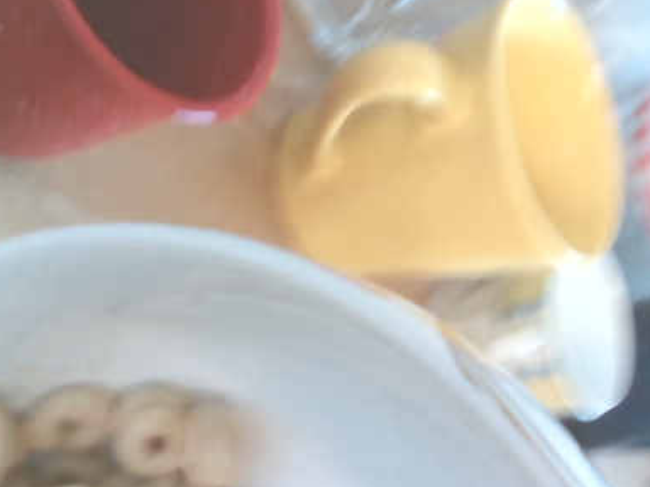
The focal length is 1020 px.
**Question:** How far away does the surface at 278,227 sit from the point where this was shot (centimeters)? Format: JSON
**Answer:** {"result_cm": 39.0}

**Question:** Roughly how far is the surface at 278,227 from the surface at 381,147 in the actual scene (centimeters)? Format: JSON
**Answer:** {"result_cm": 6.2}

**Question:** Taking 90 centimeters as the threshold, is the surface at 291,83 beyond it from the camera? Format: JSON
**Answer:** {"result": false}

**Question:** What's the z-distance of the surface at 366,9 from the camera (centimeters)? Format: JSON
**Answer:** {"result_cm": 45.7}

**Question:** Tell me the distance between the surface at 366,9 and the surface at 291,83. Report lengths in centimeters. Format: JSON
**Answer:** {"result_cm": 6.9}

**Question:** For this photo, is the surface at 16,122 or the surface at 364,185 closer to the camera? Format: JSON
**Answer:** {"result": "surface at 16,122"}

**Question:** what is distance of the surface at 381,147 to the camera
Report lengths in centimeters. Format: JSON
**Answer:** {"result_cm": 34.8}

